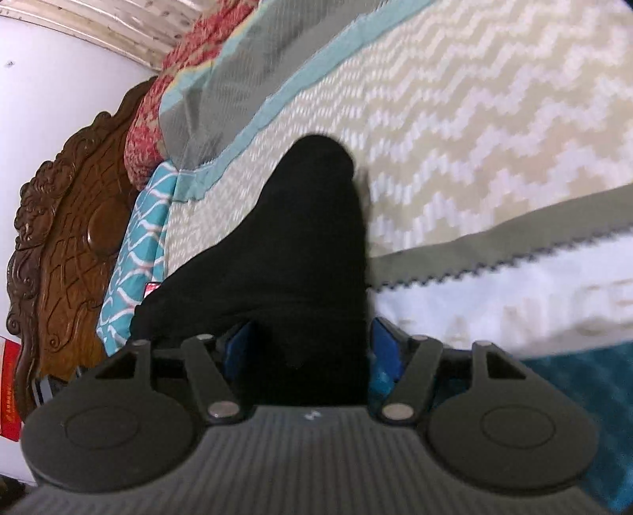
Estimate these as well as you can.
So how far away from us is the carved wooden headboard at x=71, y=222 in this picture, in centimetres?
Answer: Roughly 92.1cm.
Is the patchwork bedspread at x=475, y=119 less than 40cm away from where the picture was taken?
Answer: yep
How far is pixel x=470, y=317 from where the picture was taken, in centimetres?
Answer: Roughly 14.4cm.
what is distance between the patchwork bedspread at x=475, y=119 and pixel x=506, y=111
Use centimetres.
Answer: That's roughly 2.6cm.
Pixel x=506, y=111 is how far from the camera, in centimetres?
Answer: 15.3cm from the camera.
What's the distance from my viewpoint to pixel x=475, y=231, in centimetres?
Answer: 15.5cm from the camera.
